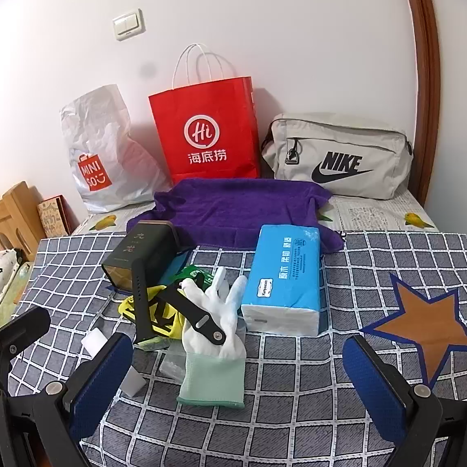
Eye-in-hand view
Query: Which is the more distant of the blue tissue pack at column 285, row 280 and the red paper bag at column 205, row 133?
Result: The red paper bag, I'd say.
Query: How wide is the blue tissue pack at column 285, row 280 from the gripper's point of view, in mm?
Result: roughly 84 mm
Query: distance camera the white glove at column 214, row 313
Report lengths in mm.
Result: It's 287 mm away.
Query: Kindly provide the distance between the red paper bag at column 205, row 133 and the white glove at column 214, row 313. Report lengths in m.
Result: Just about 0.434 m.
